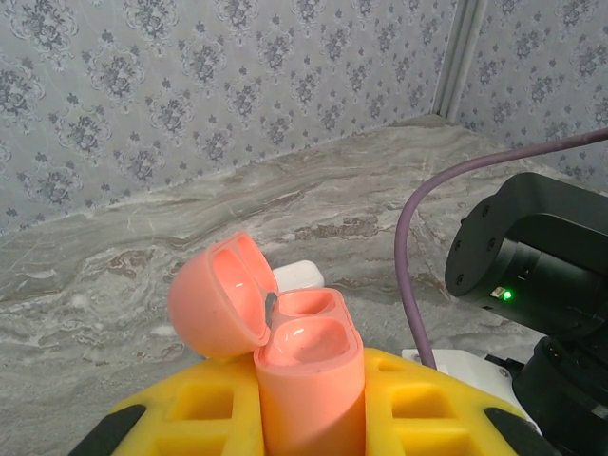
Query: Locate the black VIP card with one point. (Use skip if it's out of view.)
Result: skip
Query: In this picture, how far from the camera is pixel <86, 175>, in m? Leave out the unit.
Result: 0.524
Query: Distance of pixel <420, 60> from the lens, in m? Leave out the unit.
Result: 0.767
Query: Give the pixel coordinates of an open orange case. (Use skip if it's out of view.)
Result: <309, 380>
